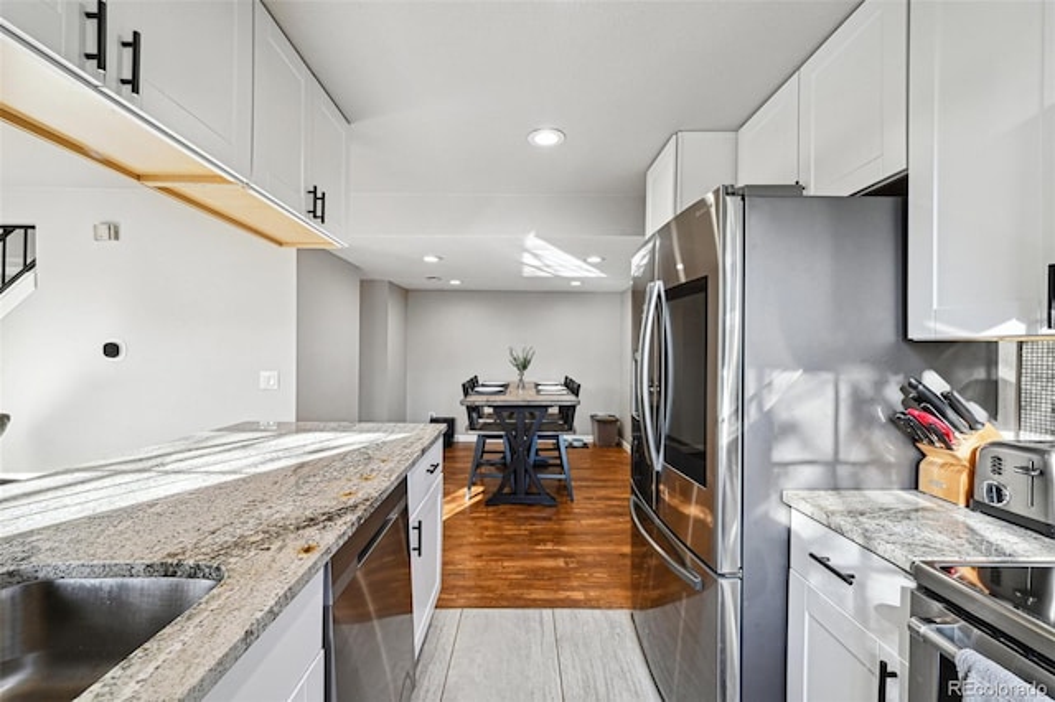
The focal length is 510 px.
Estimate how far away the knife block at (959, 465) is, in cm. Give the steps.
Edges: (917, 489), (1000, 431)
Real size ≈ 26.5 cm
Size in pixels = √((1000 − 917)² + (489 − 431)²) = 101 px
Distance from the camera = focal length × real size ÷ size in pixels = 510 × 26.5 ÷ 101 = 133.8 cm
